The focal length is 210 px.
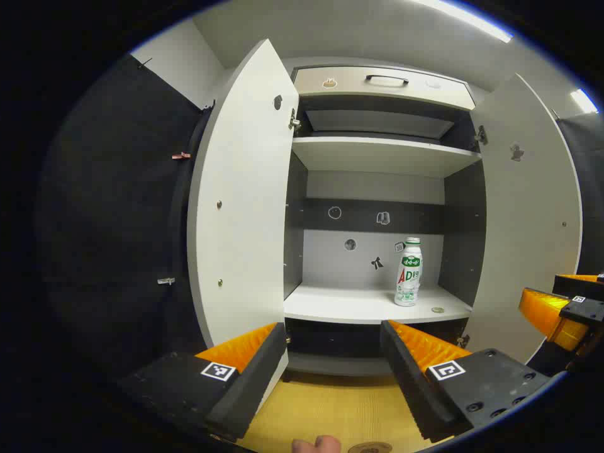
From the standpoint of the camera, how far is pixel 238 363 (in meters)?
0.088

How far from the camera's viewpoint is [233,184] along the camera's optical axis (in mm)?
241

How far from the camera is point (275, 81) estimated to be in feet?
0.941

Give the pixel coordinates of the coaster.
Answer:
(370, 448)

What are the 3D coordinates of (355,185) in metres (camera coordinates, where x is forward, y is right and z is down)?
(0.666, 0.183, -0.161)

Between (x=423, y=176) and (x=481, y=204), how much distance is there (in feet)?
0.967

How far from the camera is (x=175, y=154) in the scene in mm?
851

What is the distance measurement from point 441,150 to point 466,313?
0.464 m

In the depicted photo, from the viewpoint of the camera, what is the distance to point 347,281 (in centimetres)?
66.5

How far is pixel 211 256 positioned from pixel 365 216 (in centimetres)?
55.4

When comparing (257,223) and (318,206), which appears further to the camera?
(318,206)

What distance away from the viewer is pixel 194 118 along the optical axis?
2.980ft

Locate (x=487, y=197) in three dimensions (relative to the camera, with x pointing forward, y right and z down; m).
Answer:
(0.312, 0.423, -0.082)

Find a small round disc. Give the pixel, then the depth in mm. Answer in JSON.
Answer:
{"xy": [438, 310], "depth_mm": 377}

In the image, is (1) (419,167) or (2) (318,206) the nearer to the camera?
(1) (419,167)

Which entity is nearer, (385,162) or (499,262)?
(499,262)

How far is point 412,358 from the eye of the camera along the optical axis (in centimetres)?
7.7

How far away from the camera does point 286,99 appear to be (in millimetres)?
358

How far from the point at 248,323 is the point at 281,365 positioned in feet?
0.828
